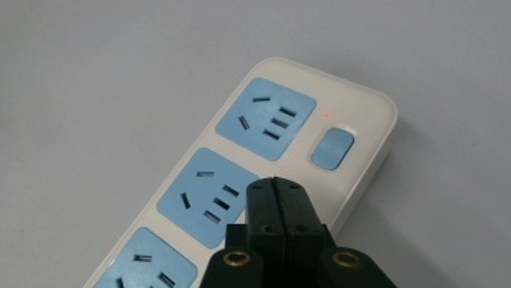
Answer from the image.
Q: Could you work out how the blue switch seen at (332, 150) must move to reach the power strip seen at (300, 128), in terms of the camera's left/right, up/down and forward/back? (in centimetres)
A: Left: 1.1 cm; up: 0.9 cm; forward: 0.7 cm
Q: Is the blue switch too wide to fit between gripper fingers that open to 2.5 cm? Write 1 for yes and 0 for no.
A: 0
